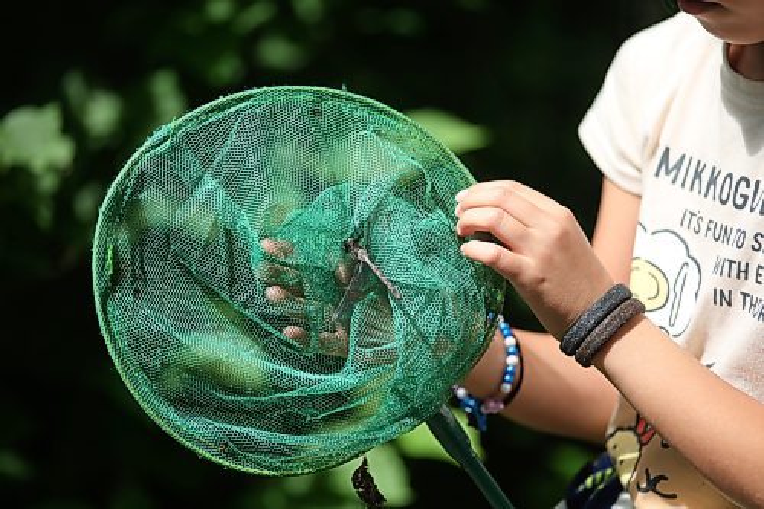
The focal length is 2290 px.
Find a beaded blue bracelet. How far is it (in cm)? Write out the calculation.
Position in the image: (505, 389)
Edges: (472, 425), (517, 340)
Apparent span = sqrt((517 - 472)^2 + (425 - 340)^2) = 96 px
Real span ≈ 6.2 cm
Distance from the camera = focal length * real span / apparent span = 2290 * 6.2 / 96 = 147.9 cm
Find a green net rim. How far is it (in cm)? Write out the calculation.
Position in the image: (165, 138)
Edges: (159, 425), (303, 86)
Apparent span = sqrt((303 - 159)^2 + (425 - 86)^2) = 368 px
Real span ≈ 21.1 cm
Distance from the camera = focal length * real span / apparent span = 2290 * 21.1 / 368 = 131.3 cm
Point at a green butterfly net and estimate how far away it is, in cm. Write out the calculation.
Position in the image: (320, 228)
Edges: (97, 228), (491, 329)
Apparent span = sqrt((491 - 97)^2 + (329 - 228)^2) = 407 px
Real span ≈ 23.6 cm
Distance from the camera = focal length * real span / apparent span = 2290 * 23.6 / 407 = 132.8 cm
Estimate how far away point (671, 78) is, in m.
1.440
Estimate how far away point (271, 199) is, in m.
1.333
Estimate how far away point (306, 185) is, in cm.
133.7
